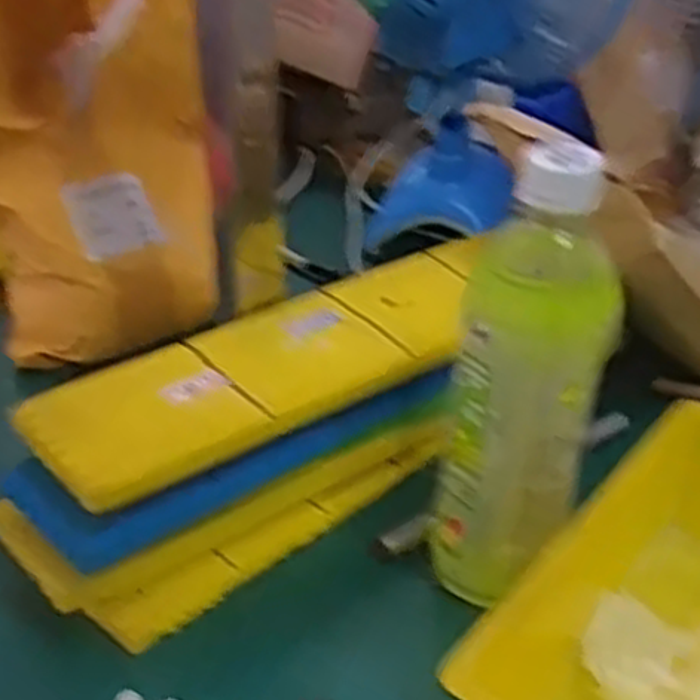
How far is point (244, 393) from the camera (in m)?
0.536
